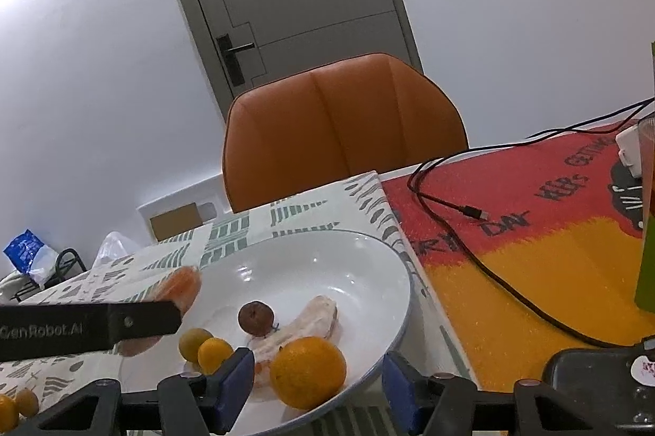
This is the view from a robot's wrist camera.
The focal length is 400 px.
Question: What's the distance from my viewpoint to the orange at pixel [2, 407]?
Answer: 26.5 cm

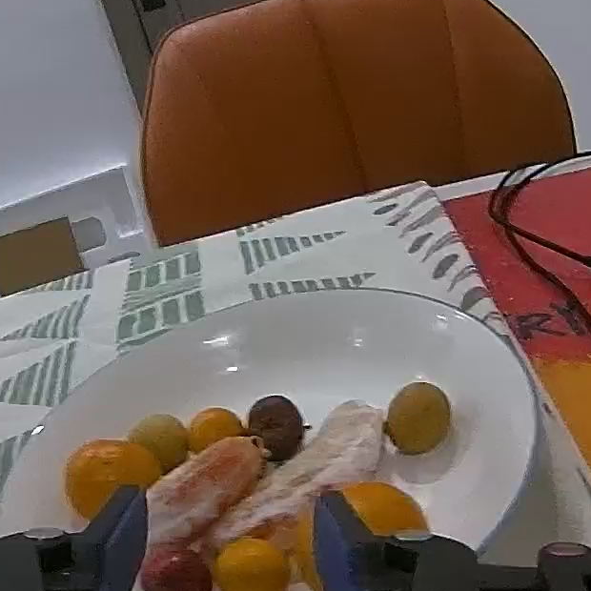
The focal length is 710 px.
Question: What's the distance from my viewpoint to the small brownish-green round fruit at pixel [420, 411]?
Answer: 26.3 cm

